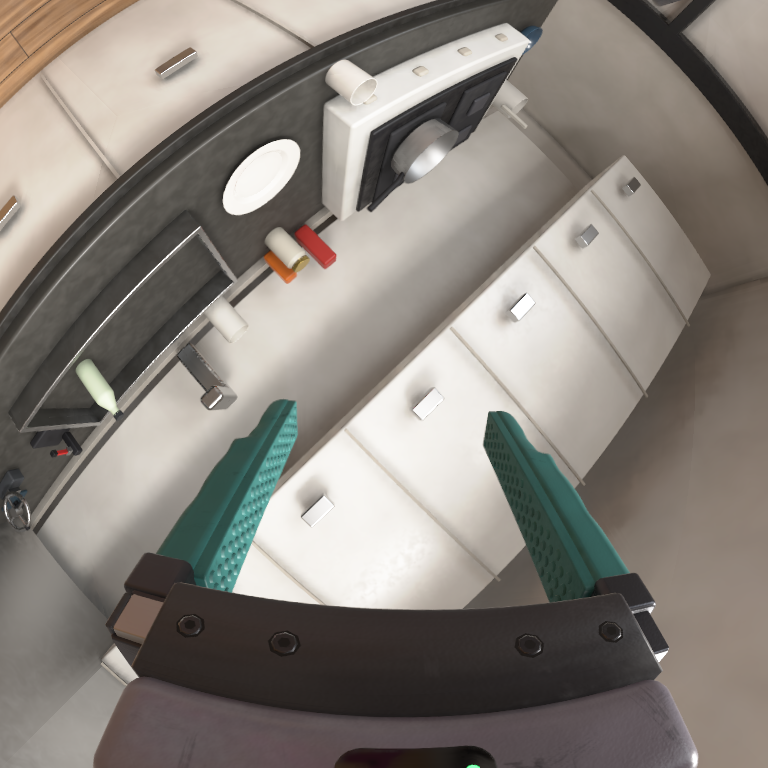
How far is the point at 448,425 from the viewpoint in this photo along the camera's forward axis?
1269 millimetres

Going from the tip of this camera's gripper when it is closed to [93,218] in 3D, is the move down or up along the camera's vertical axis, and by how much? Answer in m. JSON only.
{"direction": "up", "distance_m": 0.383}

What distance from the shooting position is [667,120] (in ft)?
4.502

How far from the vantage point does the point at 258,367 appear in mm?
1616

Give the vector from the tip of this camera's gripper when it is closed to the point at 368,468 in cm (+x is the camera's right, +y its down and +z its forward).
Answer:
(-5.2, 24.9, 105.8)

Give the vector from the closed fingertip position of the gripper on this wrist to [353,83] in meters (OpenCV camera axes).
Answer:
(-0.078, -0.751, 0.605)

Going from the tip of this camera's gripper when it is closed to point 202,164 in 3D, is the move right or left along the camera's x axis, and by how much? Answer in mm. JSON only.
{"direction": "left", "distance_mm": 434}

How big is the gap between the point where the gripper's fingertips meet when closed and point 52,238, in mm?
1027

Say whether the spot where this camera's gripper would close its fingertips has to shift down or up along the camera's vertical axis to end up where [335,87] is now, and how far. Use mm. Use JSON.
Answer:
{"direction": "up", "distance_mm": 769}

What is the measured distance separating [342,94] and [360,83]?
0.211ft

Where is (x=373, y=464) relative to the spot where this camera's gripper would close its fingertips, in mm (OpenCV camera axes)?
(-36, 236, 1061)

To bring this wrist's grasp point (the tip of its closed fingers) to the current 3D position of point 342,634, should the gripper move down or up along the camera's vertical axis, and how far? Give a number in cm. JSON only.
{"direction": "down", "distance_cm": 2.1}

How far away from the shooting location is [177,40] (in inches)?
29.07

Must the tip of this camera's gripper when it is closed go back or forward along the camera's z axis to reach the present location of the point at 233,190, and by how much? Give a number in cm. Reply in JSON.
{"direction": "forward", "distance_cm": 77.5}

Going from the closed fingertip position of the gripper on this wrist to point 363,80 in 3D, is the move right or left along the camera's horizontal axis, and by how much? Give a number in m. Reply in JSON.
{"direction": "left", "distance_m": 0.053}

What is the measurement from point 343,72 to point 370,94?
104mm

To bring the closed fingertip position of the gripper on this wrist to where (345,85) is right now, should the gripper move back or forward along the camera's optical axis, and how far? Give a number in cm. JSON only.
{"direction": "forward", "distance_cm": 61.5}

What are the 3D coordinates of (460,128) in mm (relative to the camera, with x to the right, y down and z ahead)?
(316, -1056, 1380)

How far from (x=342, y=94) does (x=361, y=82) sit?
0.218ft

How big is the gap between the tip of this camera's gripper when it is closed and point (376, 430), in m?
1.075
